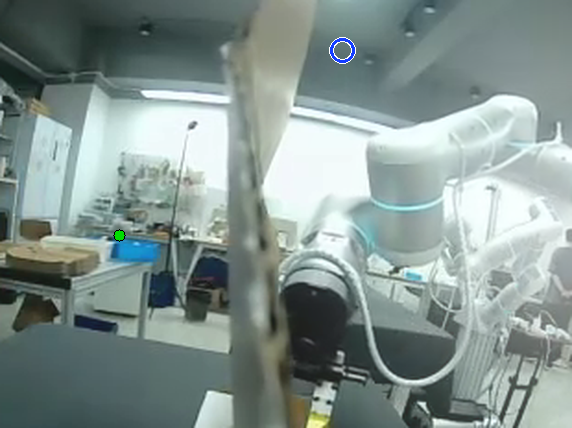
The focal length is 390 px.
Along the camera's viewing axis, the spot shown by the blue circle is 14 feet out.
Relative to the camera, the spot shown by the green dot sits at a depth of 13 feet.
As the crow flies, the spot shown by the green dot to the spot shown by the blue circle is 11 feet.
